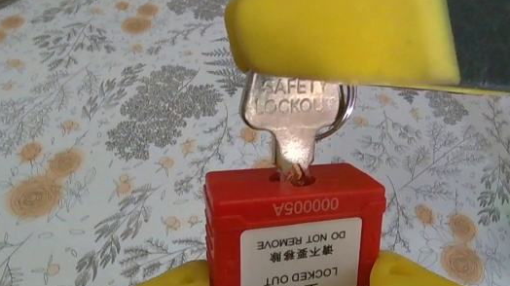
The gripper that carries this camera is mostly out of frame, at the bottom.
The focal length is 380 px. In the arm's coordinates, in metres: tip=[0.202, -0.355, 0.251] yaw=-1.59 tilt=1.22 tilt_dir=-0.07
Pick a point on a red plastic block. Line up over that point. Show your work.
Red plastic block: at (292, 251)
Going straight down, the gripper lands at: (286, 276)
Offset right in the image: about -0.001 m
Offset up in the image: about -0.003 m
Image right, in the arm's axes = (cos(yaw), sin(yaw)) = (cos(-1.59), sin(-1.59)) = (-0.019, -1.000)
Image up, in the arm's axes = (-sin(yaw), cos(yaw)) = (1.000, -0.019)
Move = offset right * image right + offset up * image up = -0.001 * (-0.019, -1.000) + (-0.003) * (1.000, -0.019) = (-0.003, 0.001) m
Target = tip + move = (0.202, -0.355) + (-0.003, 0.001) = (0.199, -0.354) m
Length of the move = sqrt((-0.003)^2 + 0.001^2) = 0.003 m
Lined up before moving (within 0.02 m)? 0.003 < 0.02, so yes
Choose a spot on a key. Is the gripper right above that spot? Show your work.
Key: at (288, 107)
Going straight down, the gripper lands at: (286, 276)
Offset right in the image: about -0.003 m
Offset up in the image: about 0.020 m
Image right, in the arm's axes = (cos(yaw), sin(yaw)) = (cos(-1.59), sin(-1.59)) = (-0.019, -1.000)
Image up, in the arm's axes = (-sin(yaw), cos(yaw)) = (1.000, -0.019)
Move = offset right * image right + offset up * image up = -0.003 * (-0.019, -1.000) + 0.020 * (1.000, -0.019) = (0.020, 0.003) m
Target = tip + move = (0.202, -0.355) + (0.020, 0.003) = (0.222, -0.352) m
Length of the move = sqrt(0.020^2 + 0.003^2) = 0.02022 m
Lined up (within 0.02 m)? 0.02022 >= 0.02, so no
